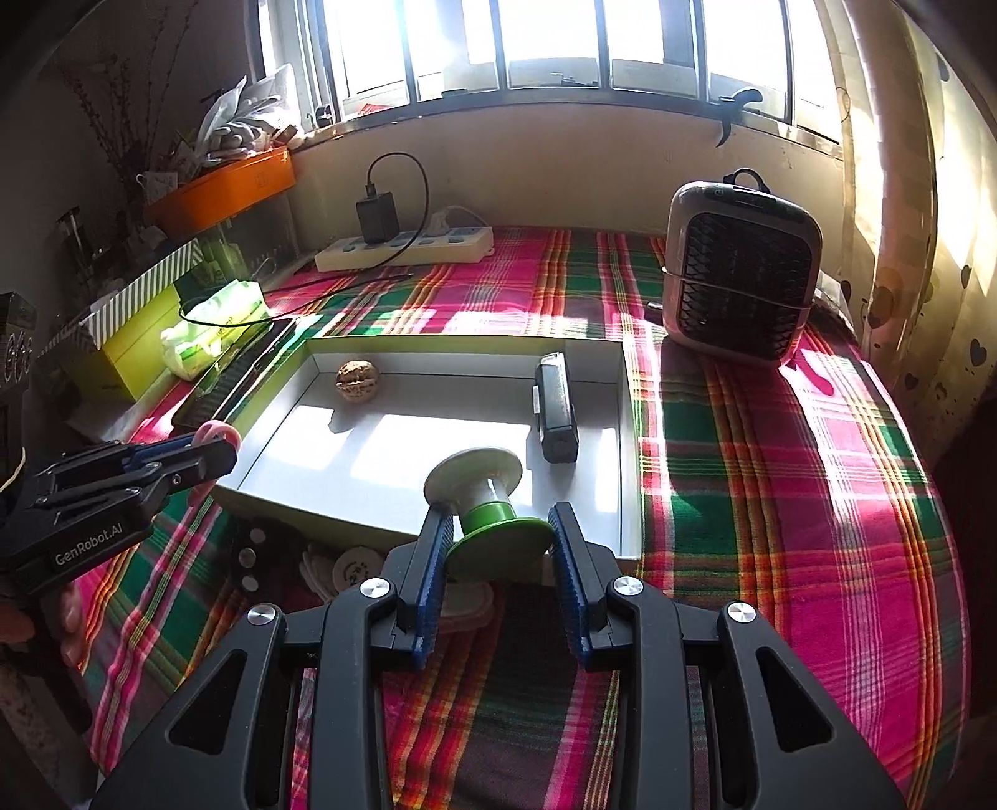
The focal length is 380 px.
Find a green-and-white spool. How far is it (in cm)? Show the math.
Pixel: (475, 482)
Edges: (470, 450), (507, 576)
Size in the image = √((507 − 470)² + (576 − 450)²) = 131 px
True size ≈ 4.1 cm
Depth = focal length × true size ÷ size in the image = 380 × 4.1 ÷ 131 = 11.9 cm
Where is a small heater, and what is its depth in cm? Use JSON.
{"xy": [742, 254], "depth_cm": 20.3}
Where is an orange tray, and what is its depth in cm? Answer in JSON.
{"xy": [219, 195], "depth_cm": 36.7}
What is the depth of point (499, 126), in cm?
42.9
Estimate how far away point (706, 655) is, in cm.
6.1
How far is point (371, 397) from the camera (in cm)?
26.9
